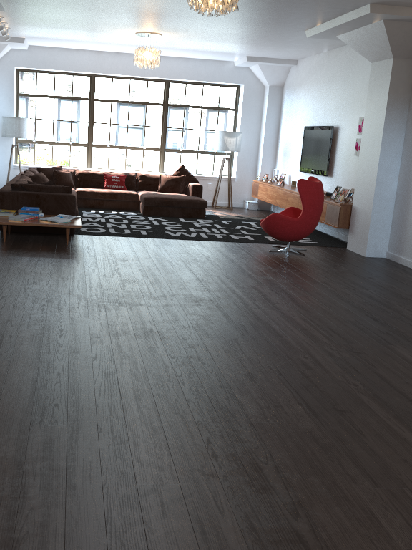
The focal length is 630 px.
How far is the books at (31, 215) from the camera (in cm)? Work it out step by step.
Edge pixels: (19, 214), (43, 213)
Actual size ≈ 32.9 cm
Size in the image = √((43 − 19)² + (214 − 213)²) = 24 px
Distance = focal length × actual size / size in the image = 630 × 32.9 / 24 = 863.6 cm
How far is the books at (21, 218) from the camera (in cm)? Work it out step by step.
Edge pixels: (8, 217), (38, 219)
Actual size ≈ 38.0 cm
Size in the image = √((38 − 8)² + (219 − 217)²) = 30 px
Distance = focal length × actual size / size in the image = 630 × 38.0 / 30 = 798.0 cm
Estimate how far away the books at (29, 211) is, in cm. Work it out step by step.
Edge pixels: (18, 210), (41, 211)
Actual size ≈ 31.1 cm
Size in the image = √((41 − 18)² + (211 − 210)²) = 23 px
Distance = focal length × actual size / size in the image = 630 × 31.1 / 23 = 851.9 cm
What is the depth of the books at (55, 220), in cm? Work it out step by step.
Edge pixels: (40, 218), (73, 219)
Actual size ≈ 42.0 cm
Size in the image = √((73 − 40)² + (219 − 218)²) = 33 px
Distance = focal length × actual size / size in the image = 630 × 42.0 / 33 = 801.8 cm
